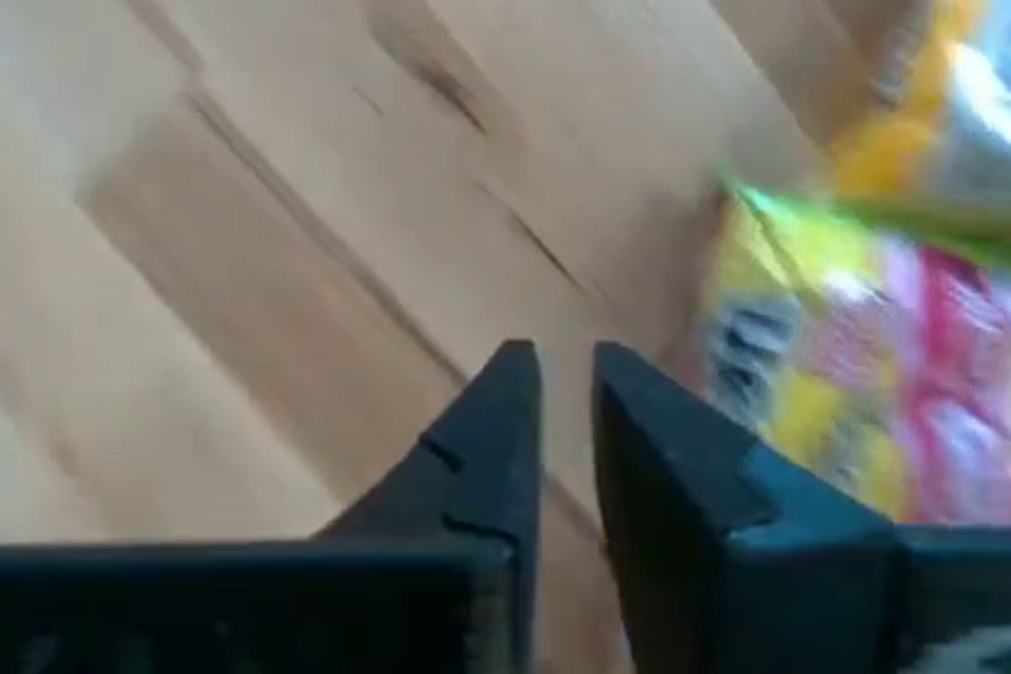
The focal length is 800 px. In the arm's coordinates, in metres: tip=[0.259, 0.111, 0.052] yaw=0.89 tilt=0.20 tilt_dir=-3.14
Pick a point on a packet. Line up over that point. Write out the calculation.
Packet: pixel (997, 396)
Spot straight below the gripper: (586, 266)
Error right in the image ≈ 0.072 m
Error up in the image ≈ -0.014 m
Image right, in the arm's axes = (cos(yaw), sin(yaw)) = (cos(0.89), sin(0.89)) = (0.629, 0.777)
Image up, in the arm's axes = (-sin(yaw), cos(yaw)) = (-0.777, 0.629)
Move = error right * image right + error up * image up = 0.072 * (0.629, 0.777) + (-0.014) * (-0.777, 0.629) = (0.056, 0.047) m
Target = tip + move = (0.259, 0.111) + (0.056, 0.047) = (0.315, 0.158) m
Distance to move = sqrt(0.056^2 + 0.047^2) = 0.073 m
Lined up before moving (within 0.02 m)? 0.073 >= 0.02, so no
